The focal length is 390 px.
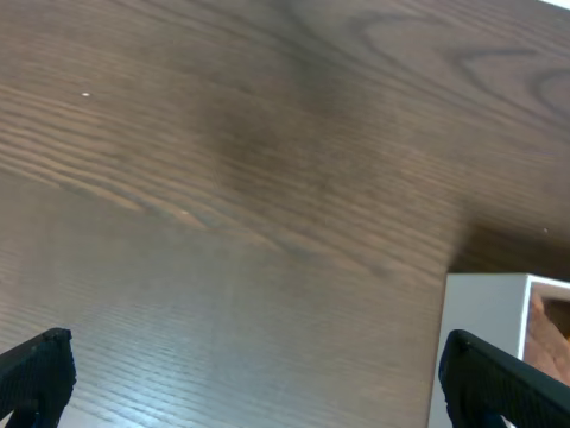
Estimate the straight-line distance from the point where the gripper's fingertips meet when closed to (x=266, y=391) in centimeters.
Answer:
27.6

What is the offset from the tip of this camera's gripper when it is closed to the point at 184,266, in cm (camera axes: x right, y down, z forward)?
(-8.2, 1.4, 25.0)

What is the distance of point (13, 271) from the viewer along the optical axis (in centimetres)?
31.7

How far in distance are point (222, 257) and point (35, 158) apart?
195mm

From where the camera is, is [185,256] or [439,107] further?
[439,107]

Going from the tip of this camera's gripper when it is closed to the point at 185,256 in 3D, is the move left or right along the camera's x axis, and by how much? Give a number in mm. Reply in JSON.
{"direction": "left", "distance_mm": 82}

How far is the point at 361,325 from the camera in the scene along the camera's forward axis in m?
0.36

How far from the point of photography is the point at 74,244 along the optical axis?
0.33m

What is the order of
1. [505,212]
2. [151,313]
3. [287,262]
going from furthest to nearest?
[505,212], [287,262], [151,313]

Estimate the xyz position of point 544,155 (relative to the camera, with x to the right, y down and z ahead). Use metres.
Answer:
(0.272, -0.062, 0.428)

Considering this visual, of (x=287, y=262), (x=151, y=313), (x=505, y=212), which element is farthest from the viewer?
(x=505, y=212)

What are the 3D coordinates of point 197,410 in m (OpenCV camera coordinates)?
(-0.076, 0.171, 0.328)

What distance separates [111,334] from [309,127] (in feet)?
0.88

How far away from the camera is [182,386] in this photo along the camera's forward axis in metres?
0.33

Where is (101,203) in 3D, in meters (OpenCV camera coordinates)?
(-0.168, -0.009, 0.339)

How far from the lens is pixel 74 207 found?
1.098 feet

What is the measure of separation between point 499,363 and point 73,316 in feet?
1.11

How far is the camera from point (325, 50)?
403 mm

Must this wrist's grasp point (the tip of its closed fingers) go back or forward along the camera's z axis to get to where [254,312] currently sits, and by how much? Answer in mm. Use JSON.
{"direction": "forward", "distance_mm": 255}

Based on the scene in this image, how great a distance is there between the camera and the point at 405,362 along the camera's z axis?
1.206 ft

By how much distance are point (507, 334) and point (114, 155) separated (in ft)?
1.16

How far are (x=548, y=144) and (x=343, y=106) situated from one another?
22.4cm

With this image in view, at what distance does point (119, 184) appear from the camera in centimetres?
34.5

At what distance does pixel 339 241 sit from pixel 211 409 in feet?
0.62

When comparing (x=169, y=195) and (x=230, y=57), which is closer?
(x=169, y=195)

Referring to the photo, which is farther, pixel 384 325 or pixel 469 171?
pixel 469 171

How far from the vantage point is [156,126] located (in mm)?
360
